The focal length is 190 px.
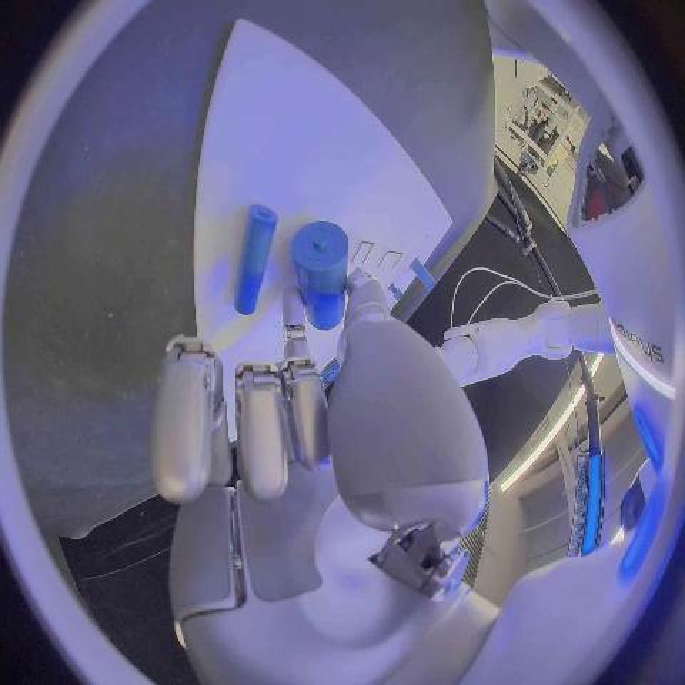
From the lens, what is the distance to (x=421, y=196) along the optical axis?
17.5cm

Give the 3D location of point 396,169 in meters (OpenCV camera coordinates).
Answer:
(0.048, -0.108, 0.123)

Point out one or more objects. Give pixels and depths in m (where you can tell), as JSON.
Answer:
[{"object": "short blue cylinder", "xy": [320, 270]}, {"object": "slim blue peg", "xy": [254, 257], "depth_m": 0.084}]

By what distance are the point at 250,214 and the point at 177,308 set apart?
6.2cm

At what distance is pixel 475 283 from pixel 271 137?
2.570ft

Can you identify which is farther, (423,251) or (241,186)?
(423,251)

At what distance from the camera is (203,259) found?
7.9cm

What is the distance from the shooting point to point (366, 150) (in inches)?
3.80

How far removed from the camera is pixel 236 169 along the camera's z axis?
0.204 feet

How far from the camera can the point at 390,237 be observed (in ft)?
0.62

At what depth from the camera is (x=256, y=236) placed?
0.08 metres

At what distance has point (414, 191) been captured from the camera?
16.0 cm

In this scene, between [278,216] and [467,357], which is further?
[467,357]

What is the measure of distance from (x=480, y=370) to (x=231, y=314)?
0.47 metres

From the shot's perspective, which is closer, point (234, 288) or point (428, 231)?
point (234, 288)

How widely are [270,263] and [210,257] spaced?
0.04 m

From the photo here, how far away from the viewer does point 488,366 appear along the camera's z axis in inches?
13.71

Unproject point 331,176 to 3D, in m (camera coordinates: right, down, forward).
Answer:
(-0.002, -0.077, 0.097)
